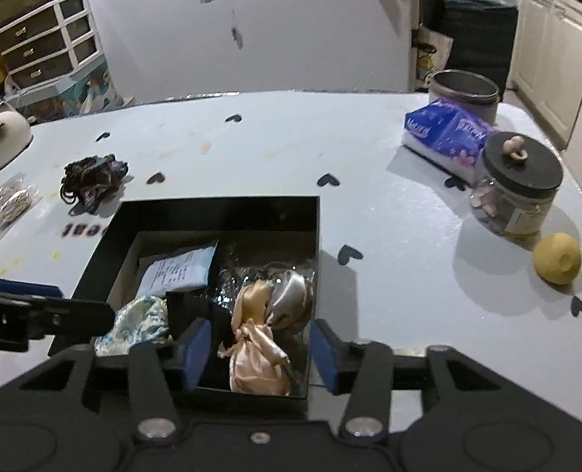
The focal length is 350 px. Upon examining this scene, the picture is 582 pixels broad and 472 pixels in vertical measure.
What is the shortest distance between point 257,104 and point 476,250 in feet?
1.413

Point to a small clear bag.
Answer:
[5,203]

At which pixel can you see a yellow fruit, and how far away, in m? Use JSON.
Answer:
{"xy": [558, 259], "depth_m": 0.275}

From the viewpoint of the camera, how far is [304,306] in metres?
0.241

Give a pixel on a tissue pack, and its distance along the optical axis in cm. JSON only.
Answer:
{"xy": [446, 133], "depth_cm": 39.6}

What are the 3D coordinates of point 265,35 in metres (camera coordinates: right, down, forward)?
(-0.075, -0.688, 1.072)

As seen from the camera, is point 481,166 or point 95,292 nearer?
point 95,292

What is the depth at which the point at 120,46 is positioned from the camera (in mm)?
1120

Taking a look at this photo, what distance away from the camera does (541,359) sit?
244 millimetres

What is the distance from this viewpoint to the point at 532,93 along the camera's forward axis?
1.849 metres

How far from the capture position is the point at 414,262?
1.093 ft

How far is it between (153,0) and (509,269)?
1.306m

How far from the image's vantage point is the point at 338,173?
1.426ft

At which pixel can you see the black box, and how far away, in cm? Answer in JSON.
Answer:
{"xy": [208, 213], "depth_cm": 33.2}

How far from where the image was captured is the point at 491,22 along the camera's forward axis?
3.042ft

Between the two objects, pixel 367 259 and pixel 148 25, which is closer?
pixel 367 259

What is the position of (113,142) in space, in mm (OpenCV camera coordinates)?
(-314, -170, 560)

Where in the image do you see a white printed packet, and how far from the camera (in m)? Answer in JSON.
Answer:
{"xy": [179, 270], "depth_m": 0.316}

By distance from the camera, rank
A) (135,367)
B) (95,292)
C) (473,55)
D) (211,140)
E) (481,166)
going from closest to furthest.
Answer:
1. (135,367)
2. (95,292)
3. (481,166)
4. (211,140)
5. (473,55)

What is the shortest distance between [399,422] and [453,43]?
48.81 inches

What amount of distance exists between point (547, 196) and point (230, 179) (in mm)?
375

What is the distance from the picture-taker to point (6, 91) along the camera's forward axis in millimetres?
1053

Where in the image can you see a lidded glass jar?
[517, 190]
